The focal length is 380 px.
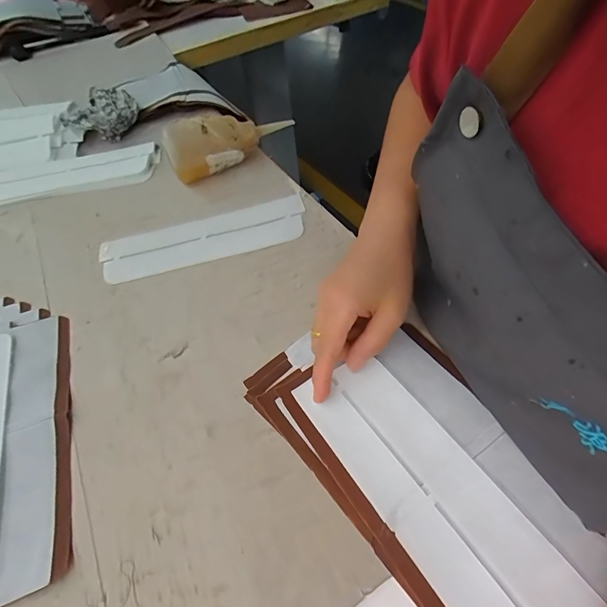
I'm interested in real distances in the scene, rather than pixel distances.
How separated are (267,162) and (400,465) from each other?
0.390 metres

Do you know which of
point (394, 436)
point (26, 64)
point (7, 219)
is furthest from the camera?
point (26, 64)

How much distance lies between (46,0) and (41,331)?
94.0cm

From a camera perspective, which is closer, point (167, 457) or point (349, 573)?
point (349, 573)

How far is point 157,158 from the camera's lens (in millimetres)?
529

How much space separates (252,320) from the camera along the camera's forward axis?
344 millimetres

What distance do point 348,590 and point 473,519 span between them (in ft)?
0.280

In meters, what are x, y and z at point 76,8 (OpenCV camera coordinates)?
(-0.531, -0.689, 0.894)

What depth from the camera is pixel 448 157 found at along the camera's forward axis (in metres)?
0.219

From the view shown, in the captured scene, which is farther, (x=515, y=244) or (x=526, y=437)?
(x=526, y=437)

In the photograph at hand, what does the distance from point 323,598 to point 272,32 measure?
93.6cm

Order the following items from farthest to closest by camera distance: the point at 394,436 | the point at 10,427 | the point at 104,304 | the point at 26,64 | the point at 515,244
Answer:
the point at 26,64
the point at 104,304
the point at 10,427
the point at 394,436
the point at 515,244

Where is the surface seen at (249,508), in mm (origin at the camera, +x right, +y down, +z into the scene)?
(-36, 137, 255)

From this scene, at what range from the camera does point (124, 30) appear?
829 mm

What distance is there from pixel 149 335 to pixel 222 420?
0.113 m

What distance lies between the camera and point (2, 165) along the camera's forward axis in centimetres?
53.4

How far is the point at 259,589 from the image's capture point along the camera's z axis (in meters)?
0.228

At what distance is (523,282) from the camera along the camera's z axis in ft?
0.600

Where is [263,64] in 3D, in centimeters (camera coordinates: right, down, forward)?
(-12.1, -71.8, 115.2)

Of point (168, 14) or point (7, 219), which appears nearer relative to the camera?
point (7, 219)

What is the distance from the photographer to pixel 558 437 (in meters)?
0.213

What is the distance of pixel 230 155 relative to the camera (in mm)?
469

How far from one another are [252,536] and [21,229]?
1.459ft
